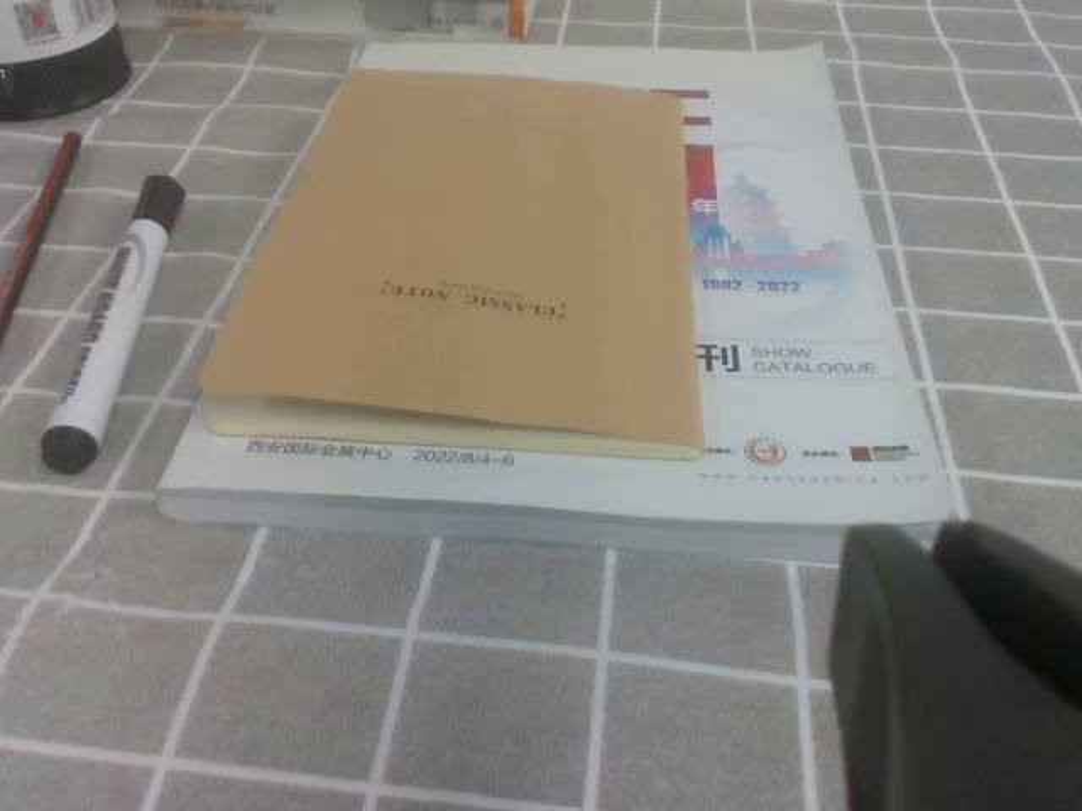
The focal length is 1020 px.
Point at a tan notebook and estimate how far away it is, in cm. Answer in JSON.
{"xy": [467, 279], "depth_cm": 32.4}
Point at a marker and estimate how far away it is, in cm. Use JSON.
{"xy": [73, 435], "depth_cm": 28.9}
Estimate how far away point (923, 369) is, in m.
0.32
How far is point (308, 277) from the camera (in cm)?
32.2
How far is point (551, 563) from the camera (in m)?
0.27
